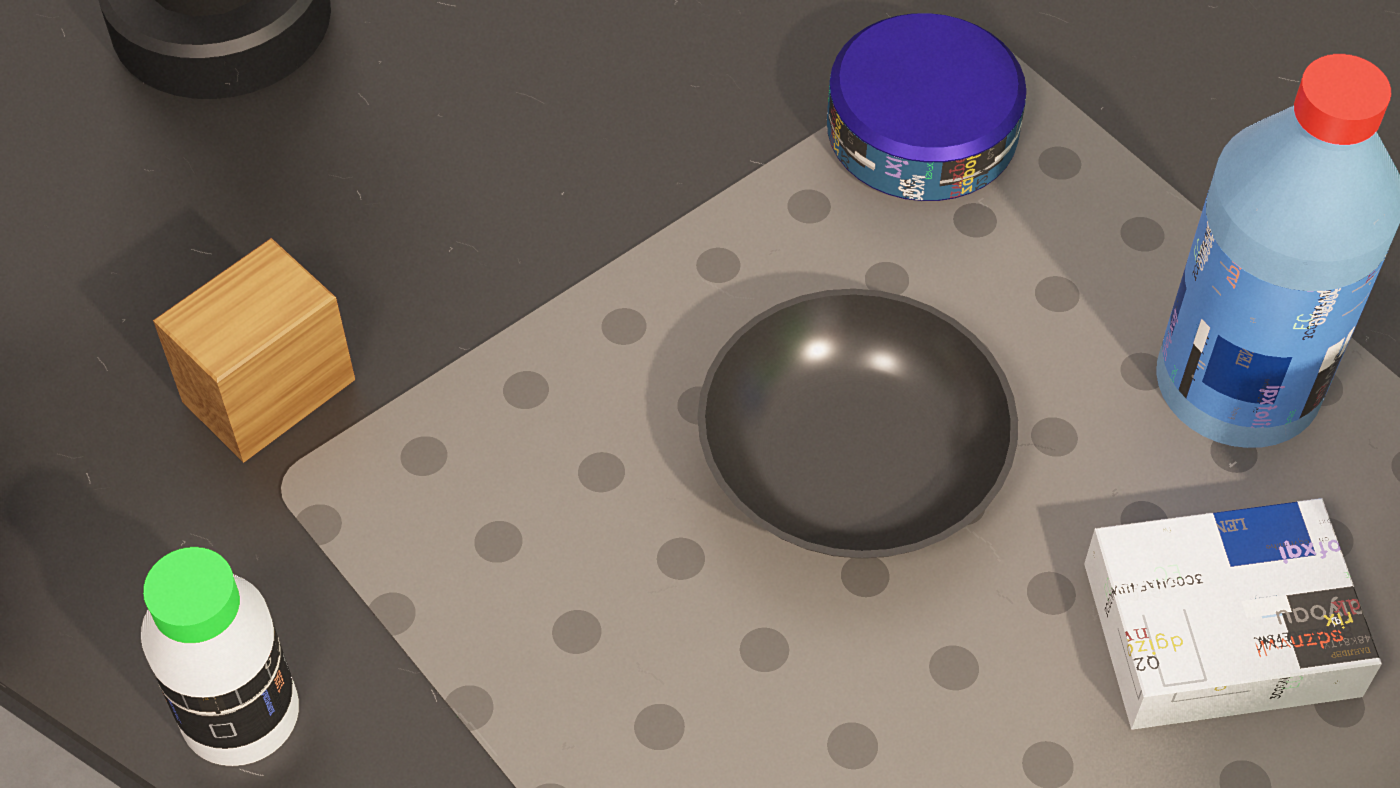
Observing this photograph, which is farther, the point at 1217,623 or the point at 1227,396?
the point at 1227,396

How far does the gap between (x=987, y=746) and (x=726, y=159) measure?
11.72 inches

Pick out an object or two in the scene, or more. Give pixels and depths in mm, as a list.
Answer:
- bowl (857, 423): 880 mm
- block (256, 349): 836 mm

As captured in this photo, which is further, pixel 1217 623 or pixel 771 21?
pixel 771 21

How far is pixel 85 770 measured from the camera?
181.7 centimetres

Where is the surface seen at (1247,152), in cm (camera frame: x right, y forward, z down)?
(19.7, 78.5, -8.7)

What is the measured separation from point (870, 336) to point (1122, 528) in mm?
134

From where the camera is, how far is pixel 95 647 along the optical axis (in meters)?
0.832

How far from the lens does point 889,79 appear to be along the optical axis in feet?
3.088

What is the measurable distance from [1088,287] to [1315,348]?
124 millimetres

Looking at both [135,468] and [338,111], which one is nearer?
[135,468]

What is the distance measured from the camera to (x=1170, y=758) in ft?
2.637

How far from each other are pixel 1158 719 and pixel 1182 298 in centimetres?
16.5

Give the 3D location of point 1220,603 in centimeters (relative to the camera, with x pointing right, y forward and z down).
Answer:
(19.2, 80.7, 7.7)

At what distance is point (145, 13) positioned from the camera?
96.6 centimetres

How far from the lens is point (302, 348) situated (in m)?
0.856

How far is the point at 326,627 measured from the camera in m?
0.836

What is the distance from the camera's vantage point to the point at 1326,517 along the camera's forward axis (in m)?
0.827
